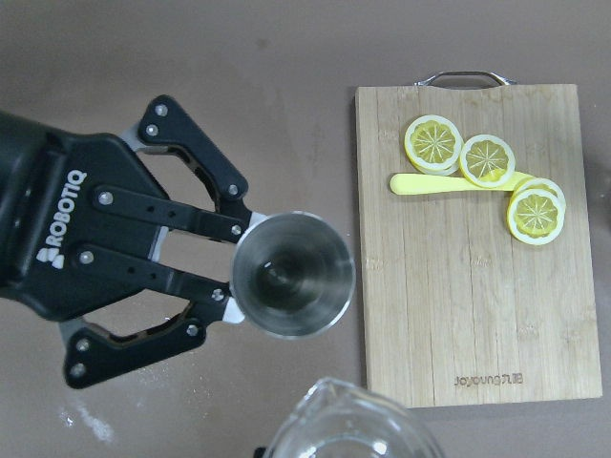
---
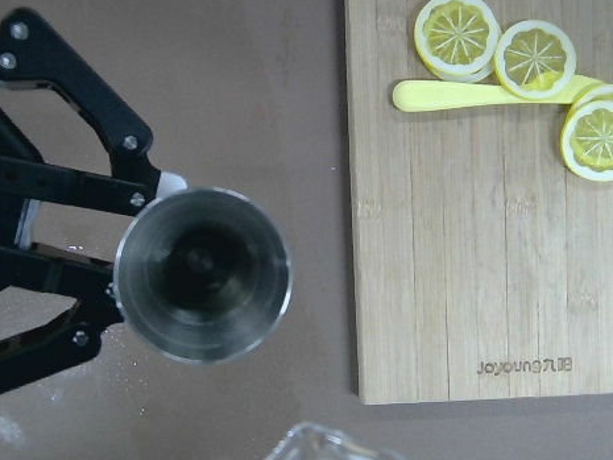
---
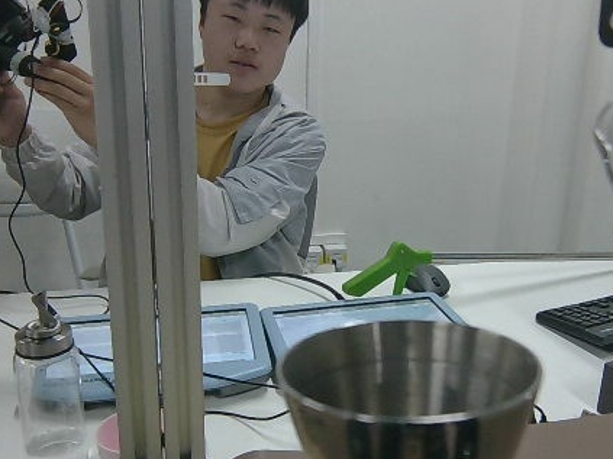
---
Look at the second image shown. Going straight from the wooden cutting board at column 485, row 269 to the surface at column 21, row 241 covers thirty-four centimetres.
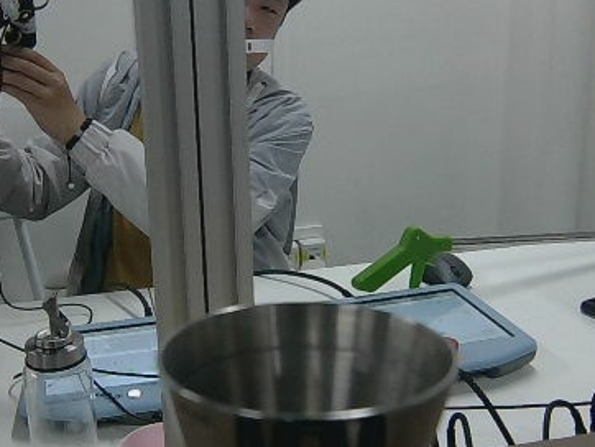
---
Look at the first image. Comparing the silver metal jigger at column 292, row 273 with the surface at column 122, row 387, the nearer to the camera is the silver metal jigger at column 292, row 273.
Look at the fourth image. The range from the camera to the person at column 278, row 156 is one hundred thirty-one centimetres.
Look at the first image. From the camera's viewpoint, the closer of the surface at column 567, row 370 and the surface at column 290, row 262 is the surface at column 290, row 262.
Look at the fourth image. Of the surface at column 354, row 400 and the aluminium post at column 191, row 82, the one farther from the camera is the aluminium post at column 191, row 82.
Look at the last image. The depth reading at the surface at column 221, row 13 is forty-four centimetres.
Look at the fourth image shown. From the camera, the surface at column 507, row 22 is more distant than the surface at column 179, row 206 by two hundred seventeen centimetres.
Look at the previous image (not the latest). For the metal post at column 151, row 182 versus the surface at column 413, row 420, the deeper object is the metal post at column 151, row 182.
